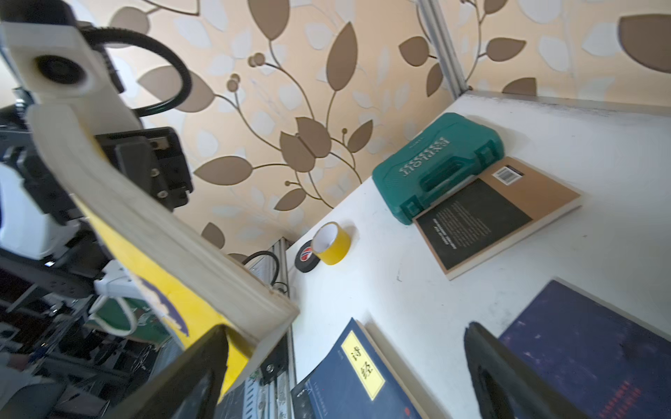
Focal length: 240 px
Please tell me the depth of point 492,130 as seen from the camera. Roughly 0.443 m.
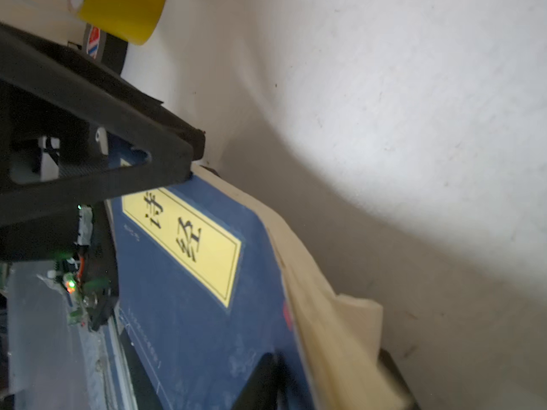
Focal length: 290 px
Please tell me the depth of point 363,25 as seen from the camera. Roughly 0.112 m.
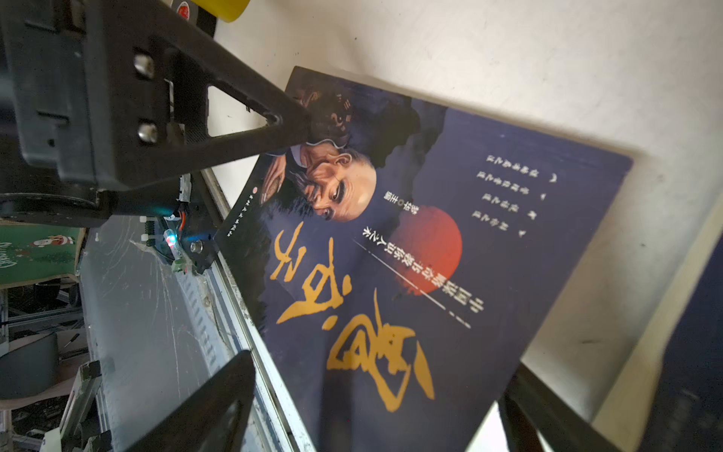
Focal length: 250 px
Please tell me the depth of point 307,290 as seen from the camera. Roughly 0.143 m.
